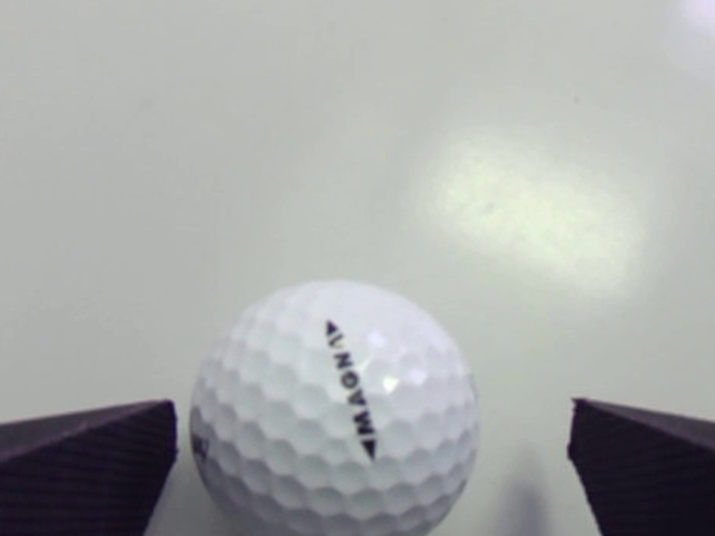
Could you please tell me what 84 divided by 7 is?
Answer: 84 divided by 7 is 12.
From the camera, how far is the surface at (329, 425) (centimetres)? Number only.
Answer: 8.6
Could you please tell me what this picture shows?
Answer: The picture shows a white golf ball with black lettering, resting on a pale surface between two dark gripper fingers.
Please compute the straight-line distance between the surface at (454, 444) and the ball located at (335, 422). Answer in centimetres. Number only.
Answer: 1.7
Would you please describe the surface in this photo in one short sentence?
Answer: It is a smooth, pale, slightly shiny surface with a bright reflection on it.
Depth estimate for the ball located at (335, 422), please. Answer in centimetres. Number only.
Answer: 8.6
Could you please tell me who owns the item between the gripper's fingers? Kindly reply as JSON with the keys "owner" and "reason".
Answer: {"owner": null, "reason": "I'm sorry, but the photo can't show who owns it."}
